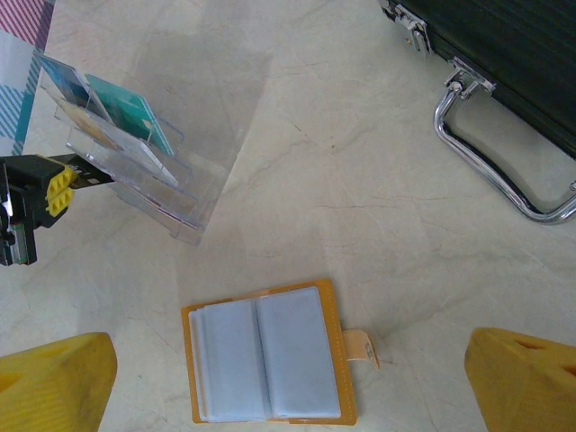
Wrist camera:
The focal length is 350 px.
depth from camera for the card holder at x=265, y=360
In inches, please. Answer in JSON.
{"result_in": 11.5}
I need to know: is the spot at x=83, y=34 nearer the camera than the spot at x=316, y=63 is? Answer in JSON.
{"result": false}
Does the camera see the spot at x=484, y=299 from a shorter distance than the spot at x=543, y=104? Answer in JSON.
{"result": false}
closest to cam between the spot at x=553, y=219 and the spot at x=406, y=285? Answer in JSON.
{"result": "spot at x=553, y=219"}
